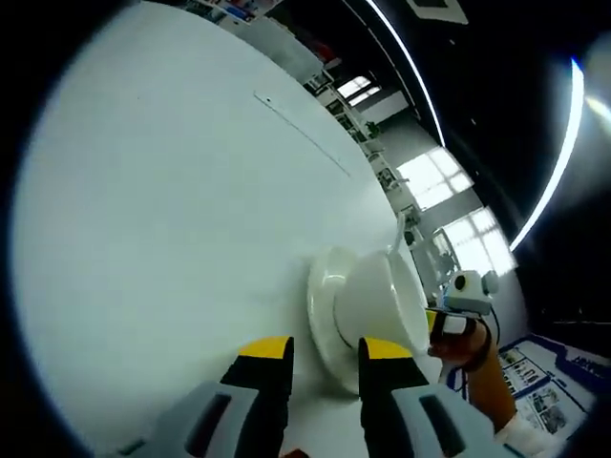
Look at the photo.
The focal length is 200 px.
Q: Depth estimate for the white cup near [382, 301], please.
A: ~12.4 centimetres
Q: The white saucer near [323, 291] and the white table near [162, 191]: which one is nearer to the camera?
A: the white table
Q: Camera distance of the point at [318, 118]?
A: ~53.1 centimetres
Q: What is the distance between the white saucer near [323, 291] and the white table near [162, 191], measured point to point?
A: ~15.2 centimetres
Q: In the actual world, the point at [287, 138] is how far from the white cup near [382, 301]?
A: ~27.1 centimetres
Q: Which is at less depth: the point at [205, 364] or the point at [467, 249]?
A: the point at [205, 364]
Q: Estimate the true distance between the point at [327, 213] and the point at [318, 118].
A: ~43.4 centimetres
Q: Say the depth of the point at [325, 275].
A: ~19.1 centimetres
